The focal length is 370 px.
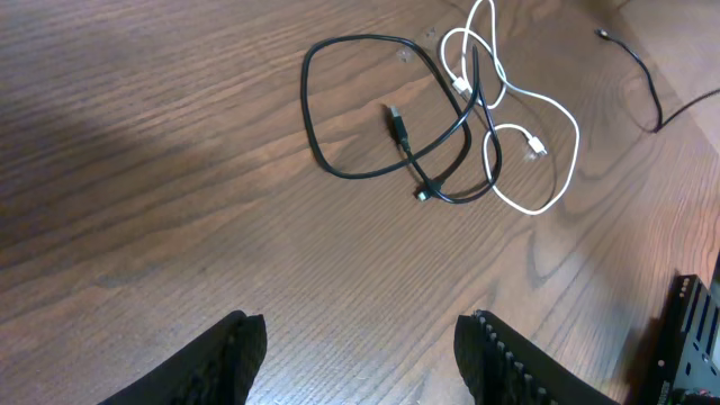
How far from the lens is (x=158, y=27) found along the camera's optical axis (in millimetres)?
260

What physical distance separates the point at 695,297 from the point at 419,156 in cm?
40.9

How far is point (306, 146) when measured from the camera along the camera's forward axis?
0.941 ft

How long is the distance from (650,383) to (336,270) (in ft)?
1.218

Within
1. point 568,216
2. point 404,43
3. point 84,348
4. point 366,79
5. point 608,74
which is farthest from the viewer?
point 608,74

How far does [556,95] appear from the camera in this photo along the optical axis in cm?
47.3

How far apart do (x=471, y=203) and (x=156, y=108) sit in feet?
0.891

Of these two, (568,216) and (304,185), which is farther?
(568,216)

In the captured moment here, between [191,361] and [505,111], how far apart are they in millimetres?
419

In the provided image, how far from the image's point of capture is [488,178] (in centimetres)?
36.8

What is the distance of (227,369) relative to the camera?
0.275ft

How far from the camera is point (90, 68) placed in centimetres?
23.3

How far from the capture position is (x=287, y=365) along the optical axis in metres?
0.235

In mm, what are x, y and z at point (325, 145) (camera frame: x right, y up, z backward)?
(-30, 46, -294)

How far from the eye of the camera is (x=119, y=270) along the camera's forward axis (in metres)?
0.209

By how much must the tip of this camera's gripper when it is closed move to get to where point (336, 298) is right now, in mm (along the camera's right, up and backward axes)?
(-17, -35, -167)

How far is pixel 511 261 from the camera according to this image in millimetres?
350

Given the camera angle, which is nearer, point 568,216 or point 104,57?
point 104,57

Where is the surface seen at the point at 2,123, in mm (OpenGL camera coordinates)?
(-202, 45, -204)

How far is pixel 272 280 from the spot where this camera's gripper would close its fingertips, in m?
0.163

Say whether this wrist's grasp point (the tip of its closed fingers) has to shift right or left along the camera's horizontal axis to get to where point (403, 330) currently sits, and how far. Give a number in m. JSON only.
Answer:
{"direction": "right", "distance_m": 0.032}

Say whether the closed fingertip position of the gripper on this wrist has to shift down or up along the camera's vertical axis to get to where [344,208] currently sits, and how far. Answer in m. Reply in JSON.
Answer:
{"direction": "up", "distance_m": 0.029}

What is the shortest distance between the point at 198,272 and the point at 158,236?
33 mm

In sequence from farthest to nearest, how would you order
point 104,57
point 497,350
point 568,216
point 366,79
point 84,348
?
1. point 568,216
2. point 366,79
3. point 104,57
4. point 84,348
5. point 497,350

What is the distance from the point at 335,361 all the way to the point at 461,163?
217 mm

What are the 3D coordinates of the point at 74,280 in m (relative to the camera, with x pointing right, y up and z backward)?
(-0.157, -0.043, -0.198)

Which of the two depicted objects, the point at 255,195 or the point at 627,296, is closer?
the point at 255,195
